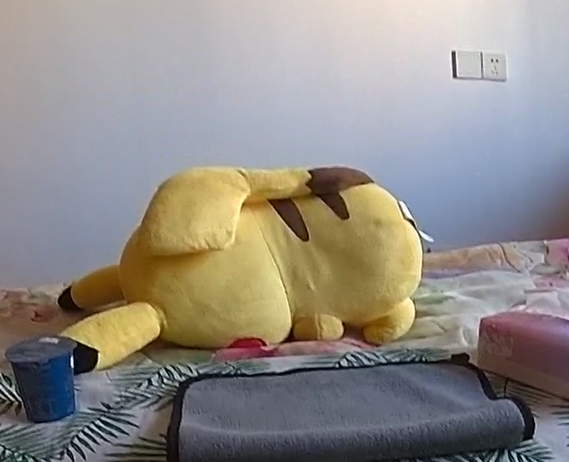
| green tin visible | 0 |
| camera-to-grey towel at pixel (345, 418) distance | 20.2 inches |
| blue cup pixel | (43, 380) |
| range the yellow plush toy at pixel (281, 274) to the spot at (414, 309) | 8.8 inches |
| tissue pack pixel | (558, 359) |
